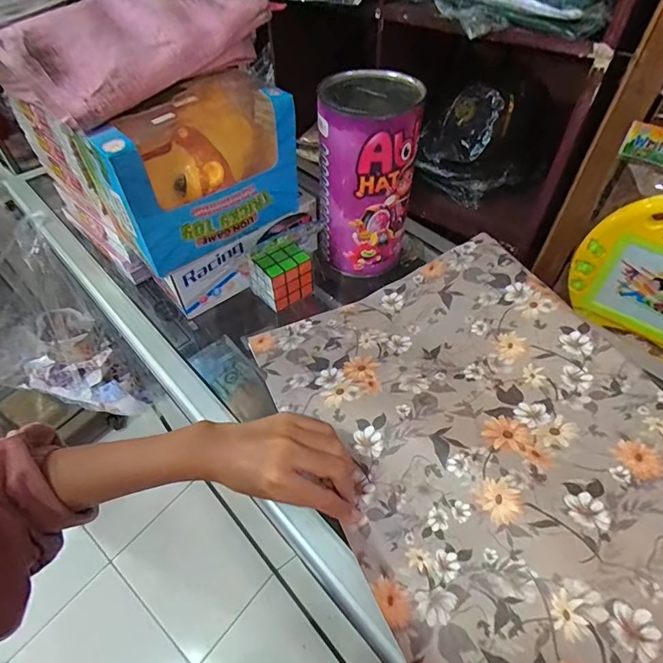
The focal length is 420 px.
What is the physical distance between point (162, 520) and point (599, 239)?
4.250 feet

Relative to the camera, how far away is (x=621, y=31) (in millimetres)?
502

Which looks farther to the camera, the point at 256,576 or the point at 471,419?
the point at 256,576

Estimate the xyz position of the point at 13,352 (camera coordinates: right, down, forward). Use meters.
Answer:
(-0.517, 0.035, 0.682)

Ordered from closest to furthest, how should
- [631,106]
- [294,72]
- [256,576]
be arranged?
[631,106] → [294,72] → [256,576]

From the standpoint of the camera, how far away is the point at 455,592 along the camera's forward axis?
29.0cm

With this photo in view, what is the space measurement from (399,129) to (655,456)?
0.34m

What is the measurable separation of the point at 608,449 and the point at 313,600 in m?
1.08

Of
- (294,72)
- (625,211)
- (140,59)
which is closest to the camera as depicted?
(140,59)

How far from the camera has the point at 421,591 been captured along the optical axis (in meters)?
0.30

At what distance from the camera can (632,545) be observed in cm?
26.6

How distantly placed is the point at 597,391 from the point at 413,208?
1.890 ft

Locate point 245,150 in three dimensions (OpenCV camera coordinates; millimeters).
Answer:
(-91, -191, 443)

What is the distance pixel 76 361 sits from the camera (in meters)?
0.69

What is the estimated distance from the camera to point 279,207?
0.46 meters

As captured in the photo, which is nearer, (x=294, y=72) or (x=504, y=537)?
(x=504, y=537)

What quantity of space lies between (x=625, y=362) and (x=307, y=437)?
0.28 m

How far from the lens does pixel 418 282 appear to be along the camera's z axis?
1.582 feet

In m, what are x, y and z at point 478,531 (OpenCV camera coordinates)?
(0.104, 0.141, 0.295)

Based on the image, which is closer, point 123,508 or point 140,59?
point 140,59

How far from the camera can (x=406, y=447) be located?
0.34 m

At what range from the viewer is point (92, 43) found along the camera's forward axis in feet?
1.01

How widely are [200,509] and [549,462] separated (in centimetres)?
117.9
